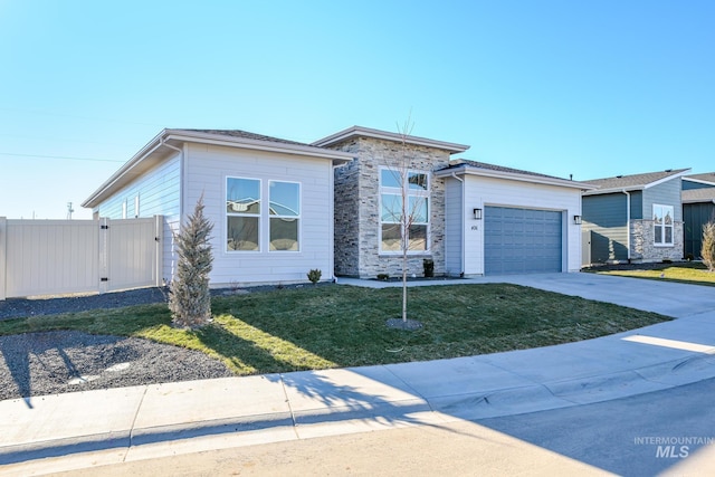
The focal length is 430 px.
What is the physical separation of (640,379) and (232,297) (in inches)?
291

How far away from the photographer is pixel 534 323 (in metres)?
8.36

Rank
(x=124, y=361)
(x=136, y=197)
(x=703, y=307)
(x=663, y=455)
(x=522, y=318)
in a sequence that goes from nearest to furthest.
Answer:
(x=663, y=455) → (x=124, y=361) → (x=522, y=318) → (x=703, y=307) → (x=136, y=197)

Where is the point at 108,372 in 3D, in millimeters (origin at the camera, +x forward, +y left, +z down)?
(5207, 3027, 1633)

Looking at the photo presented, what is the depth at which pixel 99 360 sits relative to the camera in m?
5.58

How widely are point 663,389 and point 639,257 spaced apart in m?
20.1

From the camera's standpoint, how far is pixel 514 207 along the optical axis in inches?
632

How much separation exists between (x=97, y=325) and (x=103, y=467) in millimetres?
4463

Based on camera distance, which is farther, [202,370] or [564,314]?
[564,314]

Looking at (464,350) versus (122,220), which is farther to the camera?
(122,220)

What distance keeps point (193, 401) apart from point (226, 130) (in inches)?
396

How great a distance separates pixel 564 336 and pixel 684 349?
67.9 inches

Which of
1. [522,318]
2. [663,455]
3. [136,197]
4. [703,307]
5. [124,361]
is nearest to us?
[663,455]

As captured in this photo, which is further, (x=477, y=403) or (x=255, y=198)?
(x=255, y=198)

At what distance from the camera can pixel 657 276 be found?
55.6 ft

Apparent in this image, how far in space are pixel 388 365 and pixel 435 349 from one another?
3.64ft

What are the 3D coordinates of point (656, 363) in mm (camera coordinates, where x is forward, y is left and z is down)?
(6055, -4232, 1772)

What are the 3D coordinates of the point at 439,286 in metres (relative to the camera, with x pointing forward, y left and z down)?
(11.39, -2.19, 1.28)

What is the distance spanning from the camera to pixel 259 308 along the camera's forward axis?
27.1 feet

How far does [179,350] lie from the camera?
235 inches

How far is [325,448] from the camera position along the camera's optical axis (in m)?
3.53

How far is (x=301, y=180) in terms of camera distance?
11766mm

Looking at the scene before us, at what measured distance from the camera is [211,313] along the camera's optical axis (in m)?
8.02
